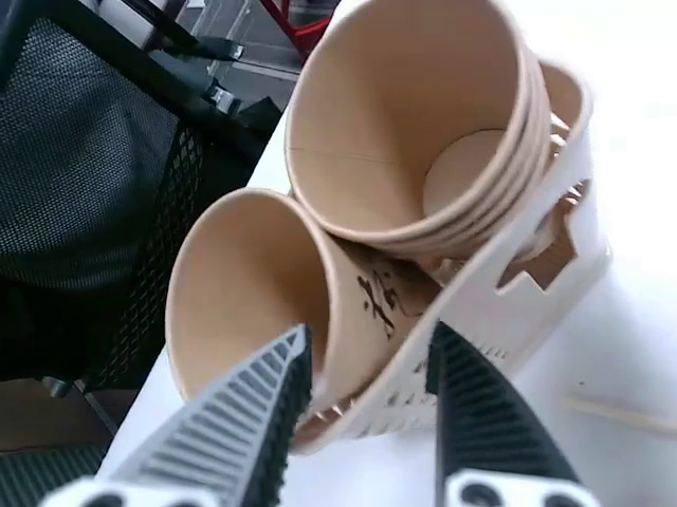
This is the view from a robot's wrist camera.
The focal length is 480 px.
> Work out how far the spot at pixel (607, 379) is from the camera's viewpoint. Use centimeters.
23.4 cm from the camera.
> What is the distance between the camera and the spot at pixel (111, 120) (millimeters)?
That's 527 mm.
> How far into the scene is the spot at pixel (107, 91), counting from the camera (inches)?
Depth: 20.0 in.
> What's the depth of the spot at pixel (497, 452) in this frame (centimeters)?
Its depth is about 8.4 cm.
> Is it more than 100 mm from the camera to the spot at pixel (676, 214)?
yes
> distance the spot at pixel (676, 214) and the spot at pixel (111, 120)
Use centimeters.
51.4 cm
